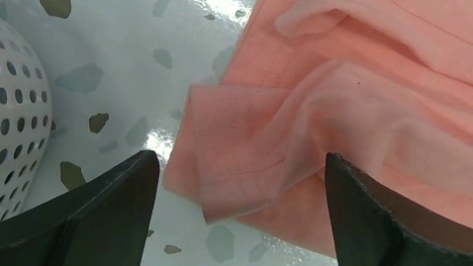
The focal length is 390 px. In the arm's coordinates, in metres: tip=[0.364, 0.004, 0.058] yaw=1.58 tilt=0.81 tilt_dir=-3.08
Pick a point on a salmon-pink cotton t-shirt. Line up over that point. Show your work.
Salmon-pink cotton t-shirt: at (414, 36)
Spot straight below the gripper: (248, 146)
Gap right in the image ~ 0.079 m
Gap up in the image ~ 0.053 m
Image right, in the arm's axes = (cos(yaw), sin(yaw)) = (cos(1.58), sin(1.58)) = (-0.009, 1.000)
Image up, in the arm's axes = (-sin(yaw), cos(yaw)) = (-1.000, -0.009)
Move = gap right * image right + gap up * image up = 0.079 * (-0.009, 1.000) + 0.053 * (-1.000, -0.009) = (-0.054, 0.079) m
Goal = tip + move = (0.364, 0.004) + (-0.054, 0.079) = (0.310, 0.083) m
Distance to move = sqrt((-0.054)**2 + 0.079**2) = 0.096 m
Lined up already (within 0.02 m)? 0.096 >= 0.02, so no
